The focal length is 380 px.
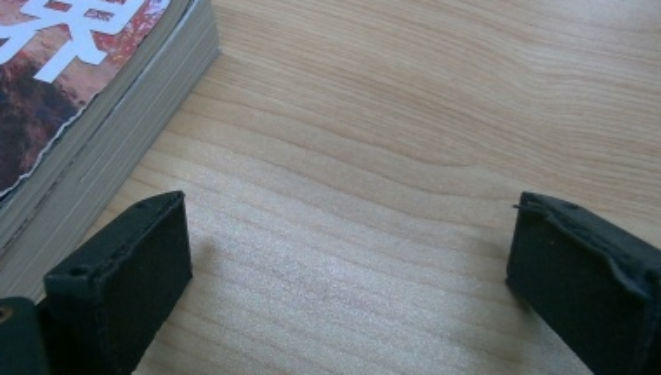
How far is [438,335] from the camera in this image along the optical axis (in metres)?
0.09

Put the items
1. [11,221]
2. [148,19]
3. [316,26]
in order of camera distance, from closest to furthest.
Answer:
[11,221] → [148,19] → [316,26]

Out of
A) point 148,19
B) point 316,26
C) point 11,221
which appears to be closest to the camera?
point 11,221

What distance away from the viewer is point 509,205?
11.2 cm

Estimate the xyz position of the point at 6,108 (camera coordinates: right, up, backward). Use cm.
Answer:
(-8.1, 2.0, -9.0)

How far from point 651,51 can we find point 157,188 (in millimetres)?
181

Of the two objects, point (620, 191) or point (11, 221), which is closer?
point (11, 221)

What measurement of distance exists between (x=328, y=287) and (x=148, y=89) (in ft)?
0.25

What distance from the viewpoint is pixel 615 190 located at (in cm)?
11.5

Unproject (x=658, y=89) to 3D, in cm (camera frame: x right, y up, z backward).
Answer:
(11.4, 3.4, -13.5)

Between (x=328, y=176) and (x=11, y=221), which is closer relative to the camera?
(x=11, y=221)

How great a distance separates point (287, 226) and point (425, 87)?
69mm

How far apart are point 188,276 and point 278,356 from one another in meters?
0.03

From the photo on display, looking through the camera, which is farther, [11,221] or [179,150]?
[179,150]

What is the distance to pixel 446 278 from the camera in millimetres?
101

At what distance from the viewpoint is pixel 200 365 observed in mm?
89

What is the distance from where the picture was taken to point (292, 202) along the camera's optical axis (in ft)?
0.36

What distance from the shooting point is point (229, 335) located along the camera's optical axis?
9.2 cm

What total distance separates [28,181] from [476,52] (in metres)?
0.14

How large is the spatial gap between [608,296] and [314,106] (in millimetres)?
93

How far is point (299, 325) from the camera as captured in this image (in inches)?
3.72

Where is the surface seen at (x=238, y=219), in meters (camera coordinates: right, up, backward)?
(-0.026, -0.009, -0.107)

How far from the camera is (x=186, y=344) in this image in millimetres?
91
